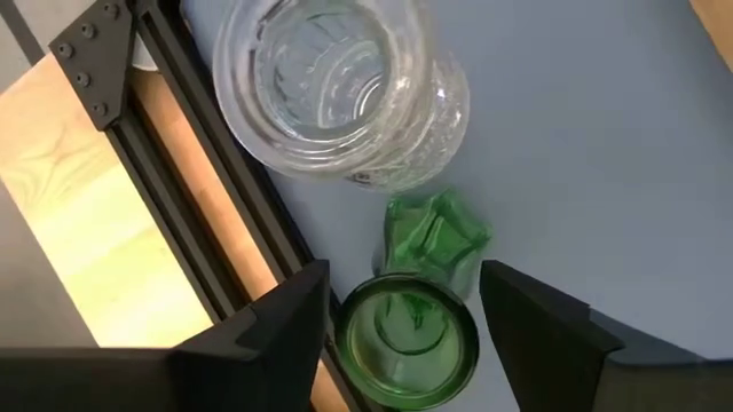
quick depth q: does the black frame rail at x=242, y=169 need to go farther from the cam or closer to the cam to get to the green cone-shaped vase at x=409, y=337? closer
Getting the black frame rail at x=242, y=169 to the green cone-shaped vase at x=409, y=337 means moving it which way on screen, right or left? right
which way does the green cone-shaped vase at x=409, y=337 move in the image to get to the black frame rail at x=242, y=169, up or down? up
